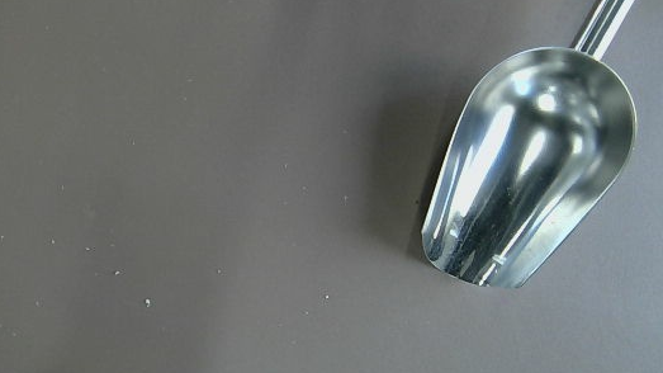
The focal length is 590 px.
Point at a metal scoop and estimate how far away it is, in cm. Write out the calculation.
Pixel: (524, 166)
Endpoints: (512, 56), (629, 157)
Size in pixels = sqrt((629 - 512)^2 + (157 - 56)^2) = 155 px
Physical size: about 8.9 cm
Depth = focal length * physical size / size in pixels = 590 * 8.9 / 155 = 33.9 cm
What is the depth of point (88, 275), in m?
0.376
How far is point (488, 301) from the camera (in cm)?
37.4
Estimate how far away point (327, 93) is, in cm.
38.1
